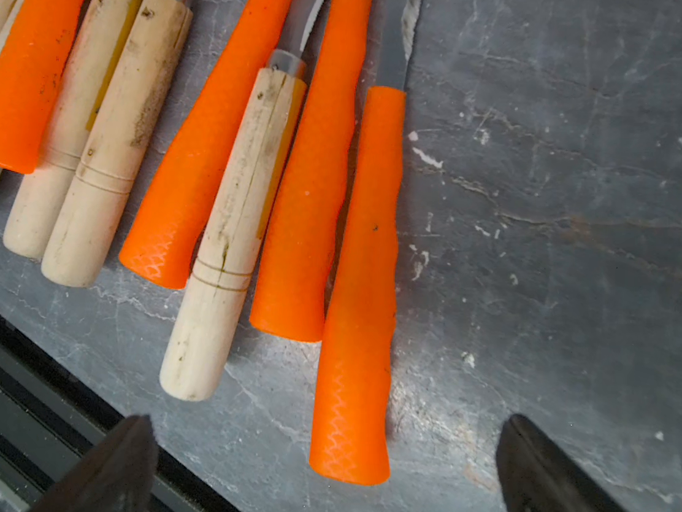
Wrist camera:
Euclidean distance, fingertips → the orange handle near x=6, y=132 in mm? Tell me briefly. The orange handle near x=6, y=132 lies roughly 171 mm from the fingertips.
